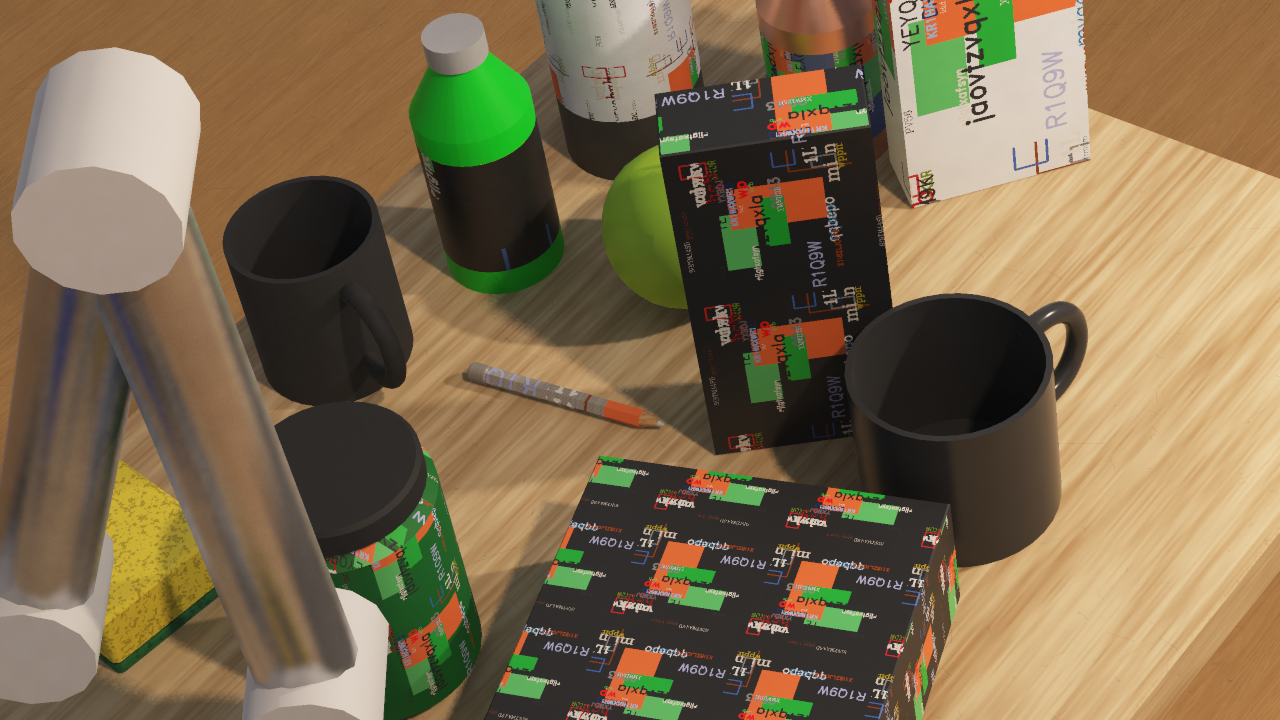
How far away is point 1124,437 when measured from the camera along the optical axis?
4.288 ft

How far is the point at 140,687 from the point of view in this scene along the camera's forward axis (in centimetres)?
128.8

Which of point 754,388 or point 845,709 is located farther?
point 754,388

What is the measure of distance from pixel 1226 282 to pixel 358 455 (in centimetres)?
43.7

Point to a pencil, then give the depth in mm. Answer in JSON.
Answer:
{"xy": [561, 396], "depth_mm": 1367}

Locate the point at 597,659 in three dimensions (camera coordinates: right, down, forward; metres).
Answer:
(-0.017, 0.122, 1.180)

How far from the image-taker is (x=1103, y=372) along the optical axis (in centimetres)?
133.7

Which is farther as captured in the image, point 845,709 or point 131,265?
point 845,709

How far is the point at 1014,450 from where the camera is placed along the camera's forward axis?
4.017 feet

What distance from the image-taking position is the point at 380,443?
1.198 meters

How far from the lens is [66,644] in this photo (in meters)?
1.128

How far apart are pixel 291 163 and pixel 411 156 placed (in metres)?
0.125

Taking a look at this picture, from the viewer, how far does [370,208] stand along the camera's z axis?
54.07 inches

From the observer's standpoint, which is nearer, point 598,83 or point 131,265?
point 131,265

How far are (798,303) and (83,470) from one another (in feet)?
1.176

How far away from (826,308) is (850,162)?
84 mm

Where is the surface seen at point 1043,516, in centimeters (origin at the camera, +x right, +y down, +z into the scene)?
(17.7, 6.9, 126.7)

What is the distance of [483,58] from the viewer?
136.0cm
